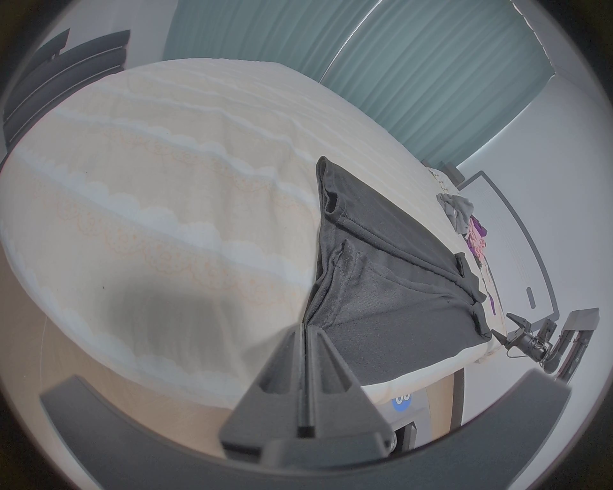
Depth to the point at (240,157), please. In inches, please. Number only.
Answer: 5.2
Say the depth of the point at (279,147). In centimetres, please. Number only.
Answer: 17.1
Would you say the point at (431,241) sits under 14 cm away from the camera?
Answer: no
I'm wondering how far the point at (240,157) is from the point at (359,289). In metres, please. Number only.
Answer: 0.155
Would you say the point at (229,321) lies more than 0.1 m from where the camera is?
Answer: no
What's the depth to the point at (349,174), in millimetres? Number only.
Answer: 199
